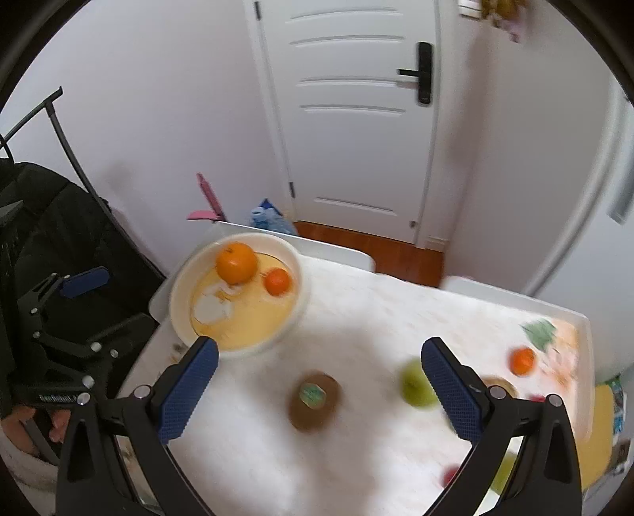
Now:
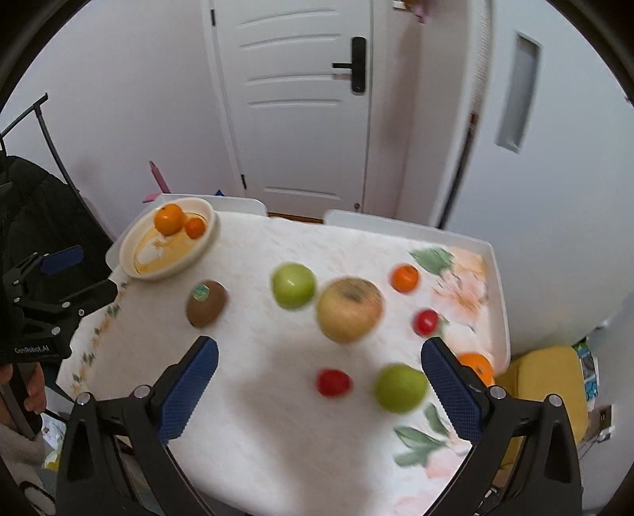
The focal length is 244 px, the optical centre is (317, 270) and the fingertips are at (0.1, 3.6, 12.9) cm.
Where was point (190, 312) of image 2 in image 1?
[295, 415]
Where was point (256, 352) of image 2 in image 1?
[382, 455]
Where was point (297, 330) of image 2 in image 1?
[426, 429]
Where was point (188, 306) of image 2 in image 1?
[291, 406]
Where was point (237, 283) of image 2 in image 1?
[349, 370]
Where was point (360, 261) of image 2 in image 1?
[480, 339]
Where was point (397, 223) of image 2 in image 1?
[512, 294]
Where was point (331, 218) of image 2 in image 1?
[452, 286]
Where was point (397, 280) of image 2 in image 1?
[516, 364]
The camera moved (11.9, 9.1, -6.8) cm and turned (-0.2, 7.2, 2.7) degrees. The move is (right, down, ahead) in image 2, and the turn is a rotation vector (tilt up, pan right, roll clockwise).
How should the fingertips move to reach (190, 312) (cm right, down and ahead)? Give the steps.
In image 1: (295, 415)
Lens distortion: too large to triangulate
Estimated depth ≈ 26.7 cm
Right of the camera ≈ -15.6 cm
Down from the camera ≈ 5.2 cm
From the fingertips = (right, down, depth) - fingertips = (-15.6, 5.2, 26.7) - (0.1, 3.6, 12.9) = (-15.7, 1.6, 13.8) cm
Between the fingers? no
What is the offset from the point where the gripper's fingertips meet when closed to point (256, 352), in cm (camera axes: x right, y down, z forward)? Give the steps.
In image 1: (382, 455)
Lens distortion: too large to triangulate
Estimated depth ≈ 26.4 cm
Right of the camera ≈ -7.0 cm
Down from the camera ≈ 9.4 cm
From the fingertips = (right, down, depth) - fingertips = (-7.0, 9.4, 26.4) - (0.1, 3.6, 12.9) = (-7.1, 5.8, 13.5) cm
Between the fingers? no
